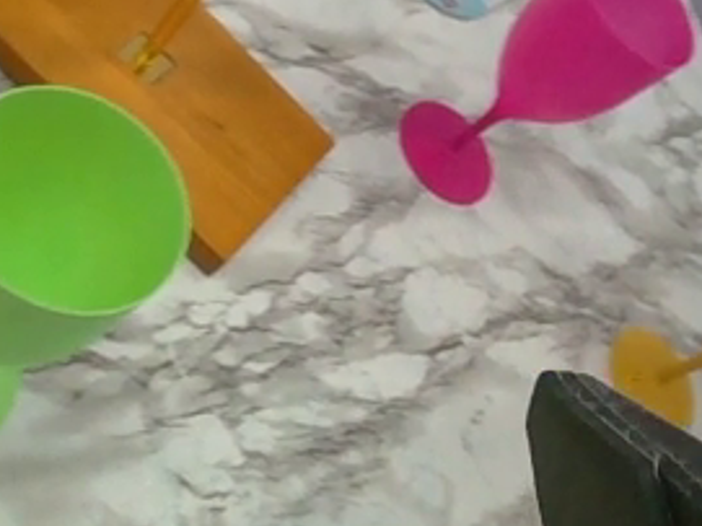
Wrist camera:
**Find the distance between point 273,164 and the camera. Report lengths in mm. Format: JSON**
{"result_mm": 609}

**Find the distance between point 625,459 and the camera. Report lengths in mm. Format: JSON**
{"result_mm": 116}

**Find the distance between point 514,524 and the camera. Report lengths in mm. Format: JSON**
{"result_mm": 630}

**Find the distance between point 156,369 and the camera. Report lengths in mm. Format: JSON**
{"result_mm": 539}

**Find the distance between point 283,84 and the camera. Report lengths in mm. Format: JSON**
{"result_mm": 670}

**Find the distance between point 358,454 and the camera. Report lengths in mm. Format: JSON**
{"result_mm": 588}

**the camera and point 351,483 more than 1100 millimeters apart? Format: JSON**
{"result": false}

